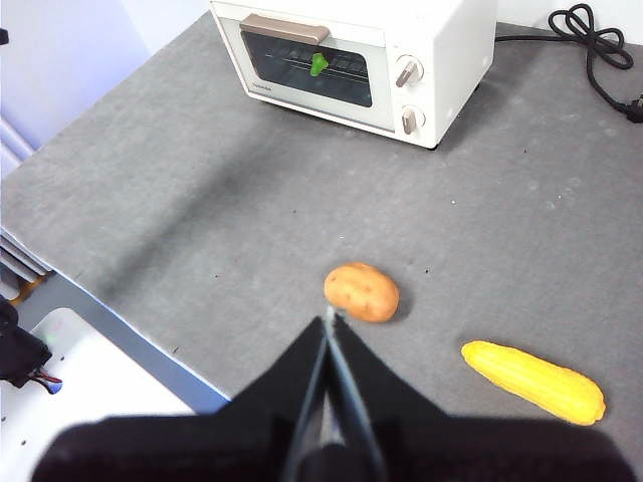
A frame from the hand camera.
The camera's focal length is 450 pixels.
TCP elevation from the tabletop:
37.8 cm
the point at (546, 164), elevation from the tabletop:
0.0 cm
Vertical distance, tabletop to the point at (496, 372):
3.0 cm
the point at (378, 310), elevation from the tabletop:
4.0 cm
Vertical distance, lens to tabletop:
50.1 cm
